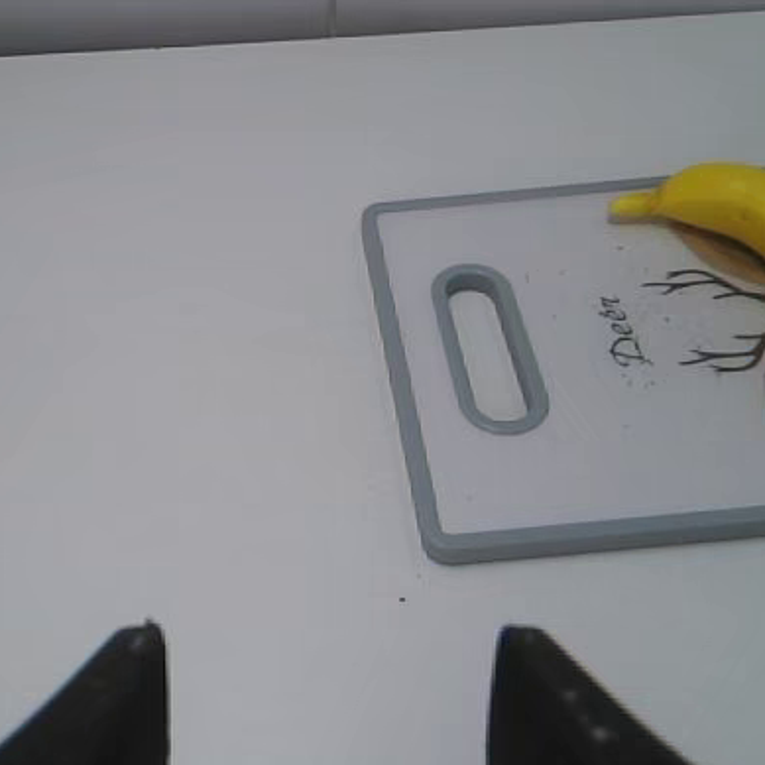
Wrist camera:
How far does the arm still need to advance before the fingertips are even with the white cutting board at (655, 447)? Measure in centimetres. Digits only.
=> 29.0
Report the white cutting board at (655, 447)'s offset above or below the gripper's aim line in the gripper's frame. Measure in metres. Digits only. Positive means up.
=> -0.075
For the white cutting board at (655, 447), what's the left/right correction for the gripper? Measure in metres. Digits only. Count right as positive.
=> +0.145
